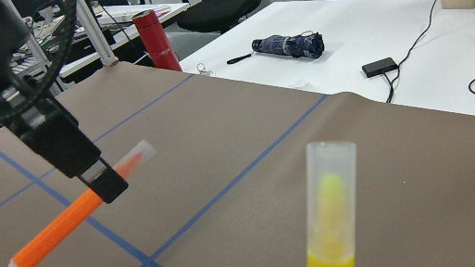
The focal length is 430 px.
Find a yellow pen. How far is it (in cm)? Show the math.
Location: (332, 158)
Endpoints: (307, 241), (354, 241)
Apparent size = 354 - 307 = 47 px
True size ~ 1.5 cm
Depth = focal length * true size / apparent size = 430 * 1.5 / 47 = 13.7 cm
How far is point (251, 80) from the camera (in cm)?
115.3
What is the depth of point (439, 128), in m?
0.593
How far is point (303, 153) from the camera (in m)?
0.635
